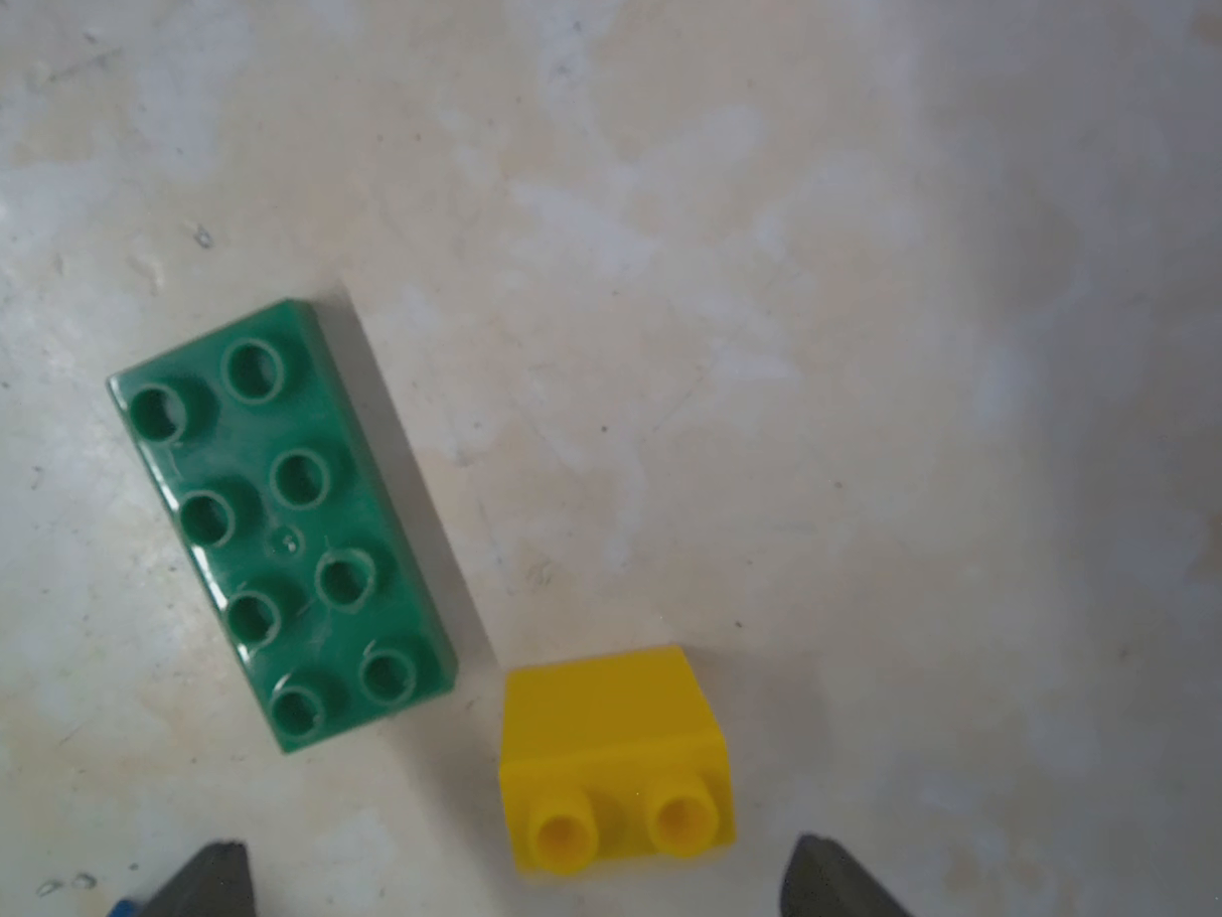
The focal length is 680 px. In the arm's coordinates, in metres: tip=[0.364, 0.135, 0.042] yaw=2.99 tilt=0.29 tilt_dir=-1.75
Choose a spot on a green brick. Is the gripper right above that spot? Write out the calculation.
Green brick: pixel (239, 415)
Spot straight below the gripper: (528, 847)
Offset right in the image: about -0.045 m
Offset up in the image: about 0.054 m
Image right, in the arm's axes = (cos(yaw), sin(yaw)) = (cos(2.99), sin(2.99)) = (-0.989, 0.151)
Image up, in the arm's axes = (-sin(yaw), cos(yaw)) = (-0.151, -0.989)
Move = offset right * image right + offset up * image up = -0.045 * (-0.989, 0.151) + 0.054 * (-0.151, -0.989) = (0.036, -0.060) m
New position = tip + move = (0.364, 0.135) + (0.036, -0.060) = (0.400, 0.075) m
Length of the move = sqrt(0.036^2 + (-0.060)^2) = 0.070 m
Lined up (within 0.02 m)? 0.070 >= 0.02, so no
